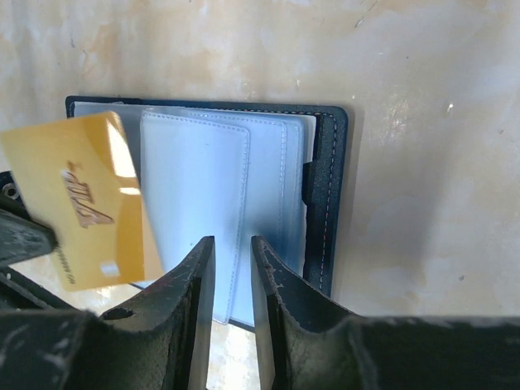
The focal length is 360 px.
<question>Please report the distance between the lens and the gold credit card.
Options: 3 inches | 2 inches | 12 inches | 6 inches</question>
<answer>6 inches</answer>
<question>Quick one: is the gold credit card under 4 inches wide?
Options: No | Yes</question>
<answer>Yes</answer>
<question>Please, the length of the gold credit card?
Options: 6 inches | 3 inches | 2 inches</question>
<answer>3 inches</answer>
